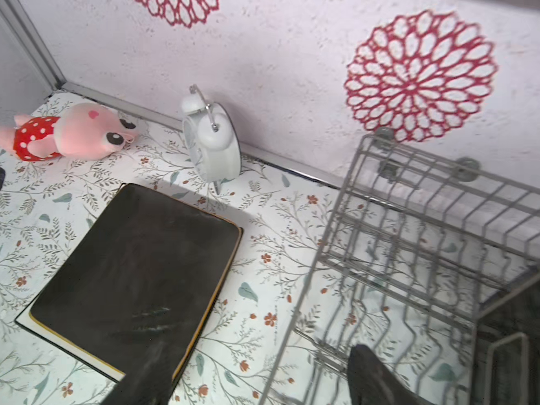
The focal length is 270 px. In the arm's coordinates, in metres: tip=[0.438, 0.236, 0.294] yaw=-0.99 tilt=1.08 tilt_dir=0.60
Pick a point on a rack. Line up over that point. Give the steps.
Rack: at (438, 229)
Going straight down, the gripper lands at: (265, 394)
Offset right in the picture ~ 0.275 m
Offset up in the picture ~ 0.199 m
Picture right, in the arm's axes = (cos(yaw), sin(yaw)) = (cos(-0.99), sin(-0.99)) = (0.549, -0.836)
Picture up, in the arm's axes = (-sin(yaw), cos(yaw)) = (0.836, 0.549)
Move = offset right * picture right + offset up * picture up = 0.275 * (0.549, -0.836) + 0.199 * (0.836, 0.549) = (0.317, -0.121) m
Target = tip + move = (0.438, 0.236) + (0.317, -0.121) = (0.755, 0.115) m
Distance to move = sqrt(0.317**2 + (-0.121)**2) = 0.339 m
Lined up already (within 0.02 m)? 0.339 >= 0.02, so no
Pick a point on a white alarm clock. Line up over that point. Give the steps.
White alarm clock: at (207, 126)
Going straight down, the gripper lands at: (265, 394)
Offset right in the picture ~ -0.071 m
Offset up in the picture ~ 0.281 m
Picture right, in the arm's axes = (cos(yaw), sin(yaw)) = (cos(-0.99), sin(-0.99)) = (0.549, -0.836)
Picture up, in the arm's axes = (-sin(yaw), cos(yaw)) = (0.836, 0.549)
Move = offset right * picture right + offset up * picture up = -0.071 * (0.549, -0.836) + 0.281 * (0.836, 0.549) = (0.196, 0.214) m
Target = tip + move = (0.438, 0.236) + (0.196, 0.214) = (0.634, 0.450) m
Distance to move = sqrt(0.196**2 + 0.214**2) = 0.290 m
Lined up already (within 0.02 m)? 0.290 >= 0.02, so no
